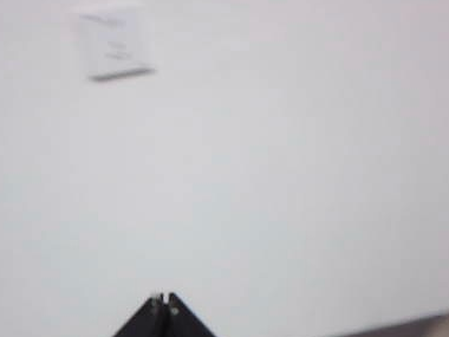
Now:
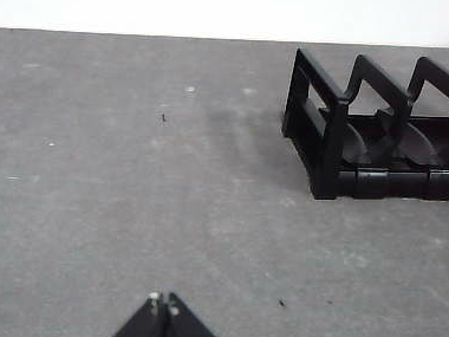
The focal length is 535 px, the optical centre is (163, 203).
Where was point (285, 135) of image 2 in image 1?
out of view
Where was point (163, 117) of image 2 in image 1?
out of view
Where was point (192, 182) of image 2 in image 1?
out of view
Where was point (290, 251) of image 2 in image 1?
out of view
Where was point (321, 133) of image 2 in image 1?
out of view
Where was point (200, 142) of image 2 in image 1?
out of view
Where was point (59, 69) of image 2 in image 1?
out of view
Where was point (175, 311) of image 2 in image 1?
on the gripper
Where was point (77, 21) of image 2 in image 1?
out of view
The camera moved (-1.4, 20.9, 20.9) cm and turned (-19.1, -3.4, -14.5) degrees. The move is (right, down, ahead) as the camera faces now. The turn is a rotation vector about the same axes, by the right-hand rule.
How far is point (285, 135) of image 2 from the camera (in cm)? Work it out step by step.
Same point in image 1: out of view, so can't triangulate
Depth ≈ 48.8 cm
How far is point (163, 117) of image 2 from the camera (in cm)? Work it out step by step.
Same point in image 1: out of view, so can't triangulate
Depth ≈ 50.9 cm
